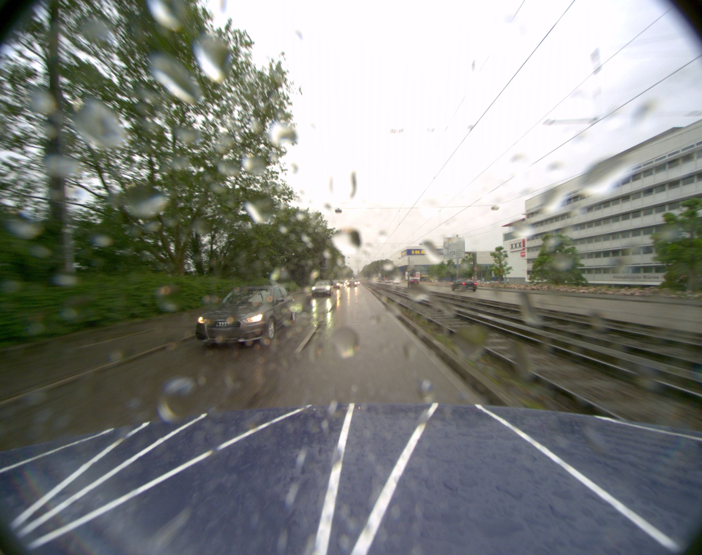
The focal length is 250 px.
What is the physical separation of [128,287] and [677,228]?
31504mm

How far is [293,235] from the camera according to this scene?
42529 mm

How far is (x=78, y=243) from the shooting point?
32.4ft

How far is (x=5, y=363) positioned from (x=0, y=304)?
4.84ft

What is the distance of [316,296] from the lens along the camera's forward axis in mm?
21978

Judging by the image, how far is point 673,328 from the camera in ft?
24.8

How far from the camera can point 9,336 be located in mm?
5547

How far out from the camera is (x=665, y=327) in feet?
25.2

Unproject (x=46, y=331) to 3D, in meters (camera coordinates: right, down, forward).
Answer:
(-7.99, 1.32, 6.44)

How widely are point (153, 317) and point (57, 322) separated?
11.1ft

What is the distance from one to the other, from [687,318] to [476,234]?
31.7 m

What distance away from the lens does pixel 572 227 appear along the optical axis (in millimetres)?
59146

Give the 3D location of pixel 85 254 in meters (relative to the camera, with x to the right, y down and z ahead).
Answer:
(-10.77, -1.02, 9.95)

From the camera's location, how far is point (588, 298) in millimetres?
18835

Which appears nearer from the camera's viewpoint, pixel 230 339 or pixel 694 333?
pixel 230 339

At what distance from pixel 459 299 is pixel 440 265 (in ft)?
197

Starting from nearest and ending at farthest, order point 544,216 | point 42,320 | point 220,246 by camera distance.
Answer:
point 42,320, point 220,246, point 544,216

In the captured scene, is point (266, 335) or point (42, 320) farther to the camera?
point (42, 320)

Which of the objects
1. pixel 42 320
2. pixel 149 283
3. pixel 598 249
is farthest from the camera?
pixel 598 249

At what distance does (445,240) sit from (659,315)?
31.3 metres

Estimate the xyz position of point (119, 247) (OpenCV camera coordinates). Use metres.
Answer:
(-10.35, -1.45, 10.97)

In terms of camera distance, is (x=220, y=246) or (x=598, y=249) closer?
(x=220, y=246)

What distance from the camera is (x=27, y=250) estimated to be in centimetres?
676
